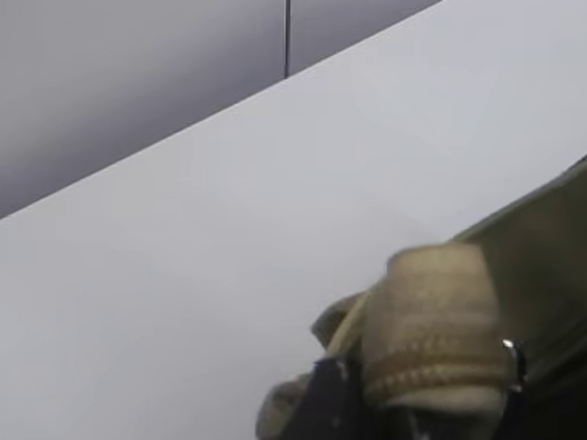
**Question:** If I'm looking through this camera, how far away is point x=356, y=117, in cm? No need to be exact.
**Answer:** 57 cm

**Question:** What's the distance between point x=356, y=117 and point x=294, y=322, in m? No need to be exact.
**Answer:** 0.20 m

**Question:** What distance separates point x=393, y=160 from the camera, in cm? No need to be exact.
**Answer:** 54 cm

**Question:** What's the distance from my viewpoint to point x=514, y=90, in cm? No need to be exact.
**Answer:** 60 cm

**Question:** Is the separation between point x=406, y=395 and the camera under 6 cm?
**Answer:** no

